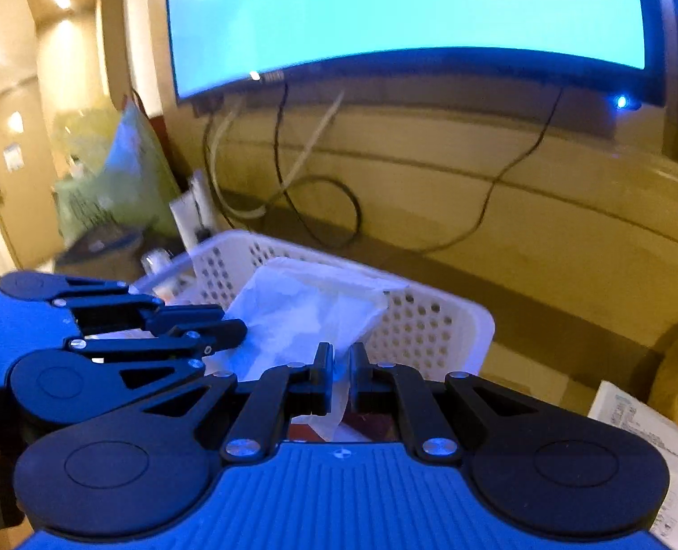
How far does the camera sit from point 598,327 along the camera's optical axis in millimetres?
281

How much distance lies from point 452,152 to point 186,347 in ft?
1.051

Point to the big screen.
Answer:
(400, 20)

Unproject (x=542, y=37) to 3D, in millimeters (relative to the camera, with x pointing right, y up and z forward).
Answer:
(153, 178, 169)

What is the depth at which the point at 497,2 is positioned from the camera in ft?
0.577

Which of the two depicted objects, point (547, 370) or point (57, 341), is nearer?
point (57, 341)

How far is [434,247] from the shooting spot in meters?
0.413

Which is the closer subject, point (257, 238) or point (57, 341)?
point (57, 341)

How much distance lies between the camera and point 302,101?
0.473 m

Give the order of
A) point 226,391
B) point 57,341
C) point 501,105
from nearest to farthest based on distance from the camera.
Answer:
1. point 226,391
2. point 57,341
3. point 501,105

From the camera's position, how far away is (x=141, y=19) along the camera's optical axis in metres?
1.029

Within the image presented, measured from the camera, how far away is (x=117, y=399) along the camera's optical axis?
0.305ft

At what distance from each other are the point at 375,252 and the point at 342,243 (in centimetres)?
7.0

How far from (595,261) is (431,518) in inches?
13.00

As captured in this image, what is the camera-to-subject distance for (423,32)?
23.7cm

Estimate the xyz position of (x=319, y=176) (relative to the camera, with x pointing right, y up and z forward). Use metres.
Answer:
(-0.030, 0.154, 0.512)

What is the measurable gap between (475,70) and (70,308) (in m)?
0.333

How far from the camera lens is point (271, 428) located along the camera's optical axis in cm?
6.2
